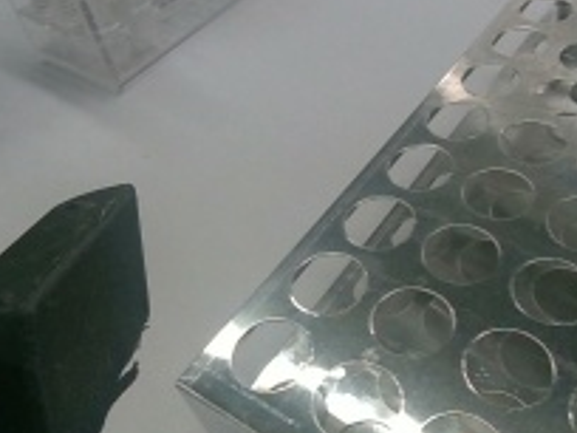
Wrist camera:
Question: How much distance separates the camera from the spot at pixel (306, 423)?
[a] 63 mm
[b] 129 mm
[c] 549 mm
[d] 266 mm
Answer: [b]

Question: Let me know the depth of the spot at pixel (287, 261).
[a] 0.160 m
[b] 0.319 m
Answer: [a]

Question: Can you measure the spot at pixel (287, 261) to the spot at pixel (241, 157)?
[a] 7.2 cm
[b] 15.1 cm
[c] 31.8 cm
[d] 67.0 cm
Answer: [b]

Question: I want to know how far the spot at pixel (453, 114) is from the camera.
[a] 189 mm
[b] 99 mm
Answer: [a]

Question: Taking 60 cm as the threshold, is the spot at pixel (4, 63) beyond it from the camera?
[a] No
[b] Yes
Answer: [a]

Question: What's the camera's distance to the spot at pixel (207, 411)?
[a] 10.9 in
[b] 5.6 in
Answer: [b]

